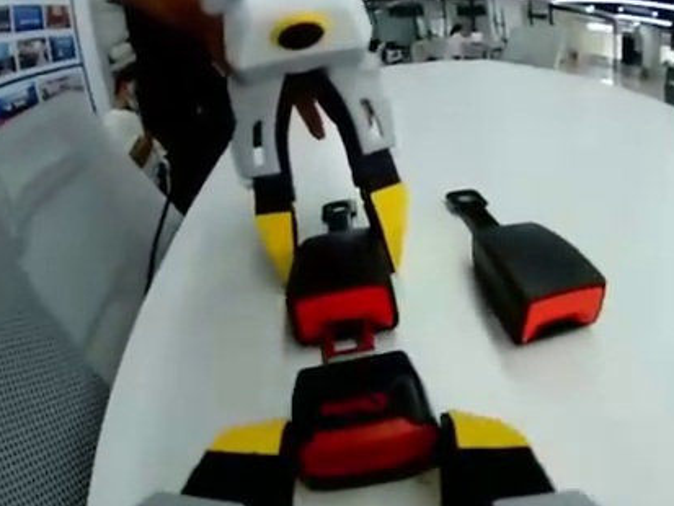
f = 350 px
straight-line distance the surface at (607, 124) to the surface at (294, 407) (centimeters): 60
line length the surface at (178, 505) to the surface at (444, 312) (centimeters): 15
far object the surface at (152, 302) vs the surface at (607, 124): surface at (607, 124)
3D dist the surface at (152, 302) to the surface at (67, 317) (centimeters): 7
viewer distance to the surface at (444, 312) (centimeters): 17
the surface at (294, 407) or the surface at (614, 227) farther away: surface at (614, 227)
